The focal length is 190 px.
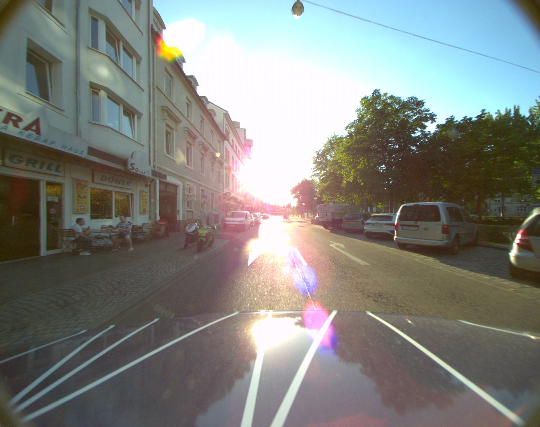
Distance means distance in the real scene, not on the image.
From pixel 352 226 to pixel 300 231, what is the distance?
209 inches

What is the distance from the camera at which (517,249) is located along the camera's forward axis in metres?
3.92

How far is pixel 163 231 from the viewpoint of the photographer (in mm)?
10479

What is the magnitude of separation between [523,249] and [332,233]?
11.3 metres

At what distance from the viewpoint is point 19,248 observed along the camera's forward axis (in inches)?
304

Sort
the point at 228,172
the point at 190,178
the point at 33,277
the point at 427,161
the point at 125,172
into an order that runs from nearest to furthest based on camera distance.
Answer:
the point at 33,277 → the point at 125,172 → the point at 427,161 → the point at 190,178 → the point at 228,172

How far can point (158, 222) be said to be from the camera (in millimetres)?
10434

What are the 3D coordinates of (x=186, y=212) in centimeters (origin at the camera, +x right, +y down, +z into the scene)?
(-673, -21, 1508)

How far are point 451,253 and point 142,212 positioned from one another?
13.4 m

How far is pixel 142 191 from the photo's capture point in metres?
10.1

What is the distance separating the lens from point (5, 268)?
502 cm

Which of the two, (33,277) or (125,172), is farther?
(125,172)

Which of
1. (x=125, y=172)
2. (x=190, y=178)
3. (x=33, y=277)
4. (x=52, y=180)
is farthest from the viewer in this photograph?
(x=190, y=178)

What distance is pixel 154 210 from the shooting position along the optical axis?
11055 millimetres

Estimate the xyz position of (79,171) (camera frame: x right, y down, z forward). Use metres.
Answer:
(-6.94, -1.61, 6.86)

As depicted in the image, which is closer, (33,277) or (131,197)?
(33,277)

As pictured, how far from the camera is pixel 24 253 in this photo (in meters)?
7.53

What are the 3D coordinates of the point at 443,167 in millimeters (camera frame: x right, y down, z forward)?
(11890, -3317, 13119)

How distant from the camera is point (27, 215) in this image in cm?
967

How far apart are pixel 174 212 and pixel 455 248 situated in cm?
1549

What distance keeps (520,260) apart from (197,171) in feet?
60.8

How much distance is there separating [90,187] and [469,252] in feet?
49.2
